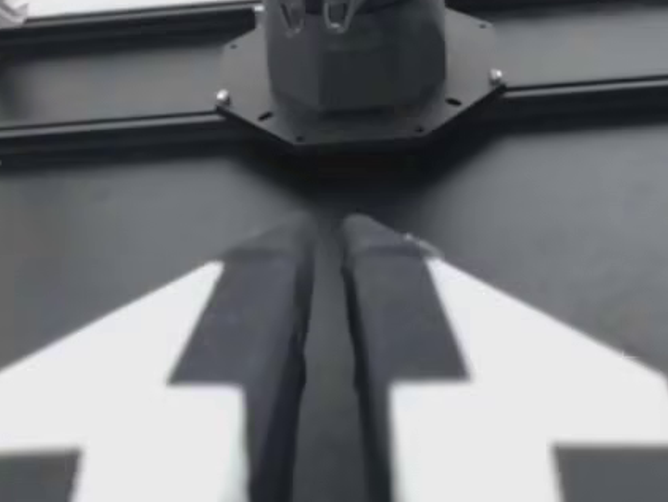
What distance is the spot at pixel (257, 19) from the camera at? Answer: The depth is 82.9cm.
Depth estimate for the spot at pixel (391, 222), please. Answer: Estimated at 62.1cm.
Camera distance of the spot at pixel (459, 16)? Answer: Roughly 76.3cm from the viewpoint.
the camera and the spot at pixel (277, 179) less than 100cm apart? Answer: yes
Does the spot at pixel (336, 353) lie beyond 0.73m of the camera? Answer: no
